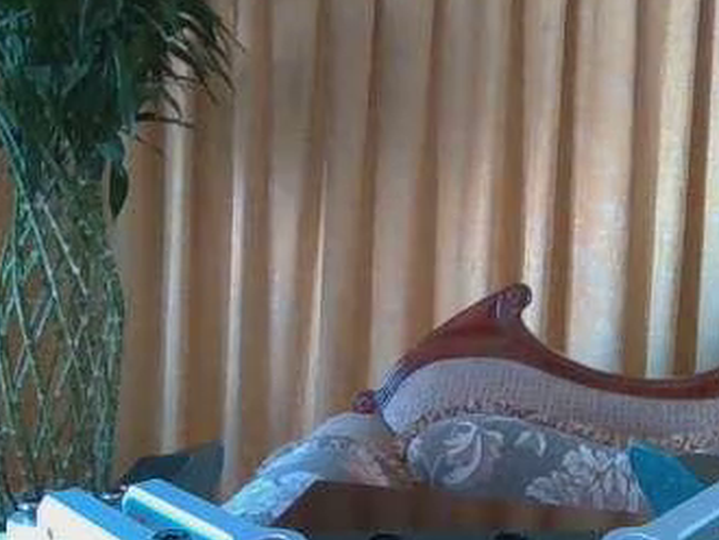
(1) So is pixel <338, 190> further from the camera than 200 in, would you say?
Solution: no
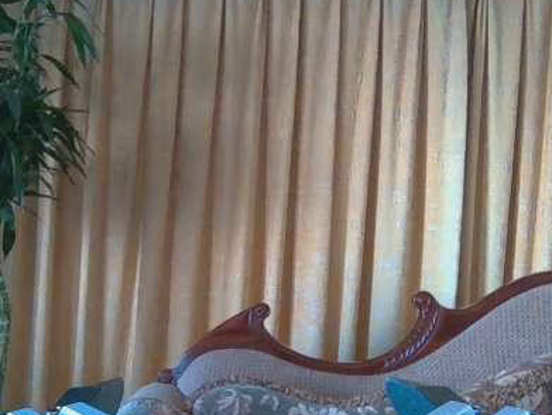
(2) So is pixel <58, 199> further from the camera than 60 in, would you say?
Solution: yes
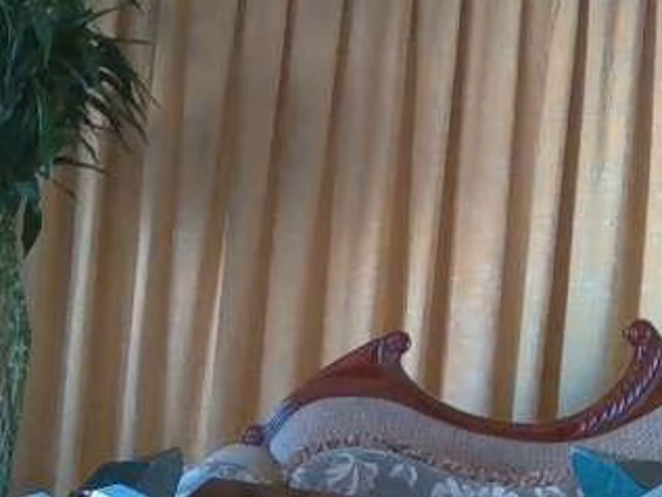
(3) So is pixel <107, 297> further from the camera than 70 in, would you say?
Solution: yes
